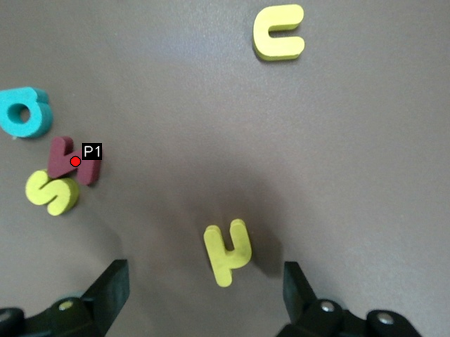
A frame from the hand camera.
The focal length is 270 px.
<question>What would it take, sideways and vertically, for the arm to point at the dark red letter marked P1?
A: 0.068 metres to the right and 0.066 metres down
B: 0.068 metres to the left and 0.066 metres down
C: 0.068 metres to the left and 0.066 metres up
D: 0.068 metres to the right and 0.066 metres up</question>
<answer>C</answer>
